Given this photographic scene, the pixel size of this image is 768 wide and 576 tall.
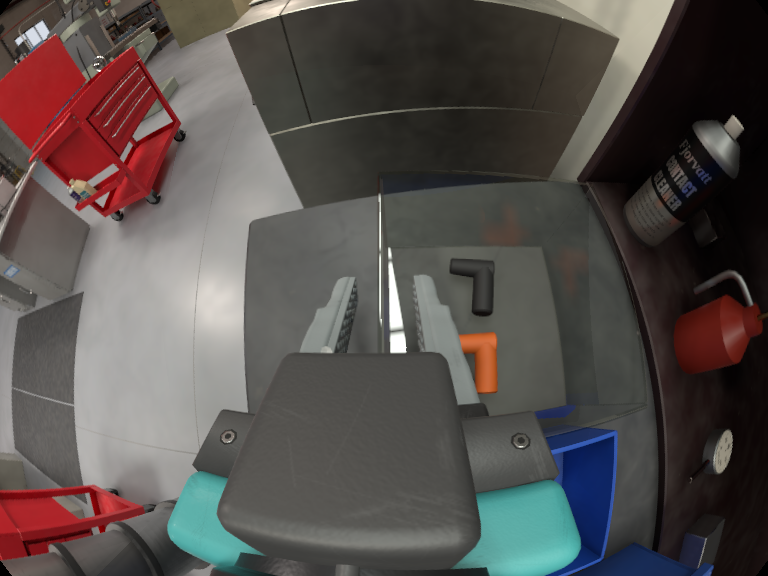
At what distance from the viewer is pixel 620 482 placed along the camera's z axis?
16.2cm

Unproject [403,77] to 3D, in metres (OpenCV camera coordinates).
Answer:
(0.038, -0.412, 0.449)

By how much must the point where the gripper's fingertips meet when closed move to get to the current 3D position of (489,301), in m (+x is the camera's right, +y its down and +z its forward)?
(0.084, 0.010, 0.048)

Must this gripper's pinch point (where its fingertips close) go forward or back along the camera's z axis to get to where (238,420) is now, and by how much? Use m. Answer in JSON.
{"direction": "back", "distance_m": 0.110}

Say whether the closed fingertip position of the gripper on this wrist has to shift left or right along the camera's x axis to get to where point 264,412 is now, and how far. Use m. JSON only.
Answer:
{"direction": "left", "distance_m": 0.019}

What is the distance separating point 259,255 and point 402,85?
17.84 inches

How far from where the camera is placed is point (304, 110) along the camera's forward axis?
0.489 meters

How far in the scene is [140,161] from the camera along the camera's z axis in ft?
4.867

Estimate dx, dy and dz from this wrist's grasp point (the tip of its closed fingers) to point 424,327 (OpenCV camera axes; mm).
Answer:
(16, 16, -54)

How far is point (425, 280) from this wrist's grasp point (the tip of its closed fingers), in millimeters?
27

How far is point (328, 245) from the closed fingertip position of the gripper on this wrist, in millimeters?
118

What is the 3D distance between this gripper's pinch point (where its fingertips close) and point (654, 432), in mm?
325

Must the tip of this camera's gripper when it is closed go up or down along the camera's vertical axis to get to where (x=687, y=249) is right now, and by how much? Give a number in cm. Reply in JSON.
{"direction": "up", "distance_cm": 5.4}

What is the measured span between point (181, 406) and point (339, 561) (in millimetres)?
1447

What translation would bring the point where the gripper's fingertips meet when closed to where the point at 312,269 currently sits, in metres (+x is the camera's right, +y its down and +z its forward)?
(-0.067, -0.018, 0.088)

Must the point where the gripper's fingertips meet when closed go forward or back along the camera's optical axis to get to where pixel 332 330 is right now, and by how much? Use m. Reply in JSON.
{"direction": "back", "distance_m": 0.054}

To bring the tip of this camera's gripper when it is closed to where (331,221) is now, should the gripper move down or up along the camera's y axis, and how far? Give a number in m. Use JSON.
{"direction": "up", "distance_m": 0.067}

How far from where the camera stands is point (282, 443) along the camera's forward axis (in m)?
0.032

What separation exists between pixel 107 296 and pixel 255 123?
1580mm

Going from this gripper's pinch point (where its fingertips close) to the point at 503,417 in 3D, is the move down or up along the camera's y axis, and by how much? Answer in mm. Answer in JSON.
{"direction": "down", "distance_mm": 30}
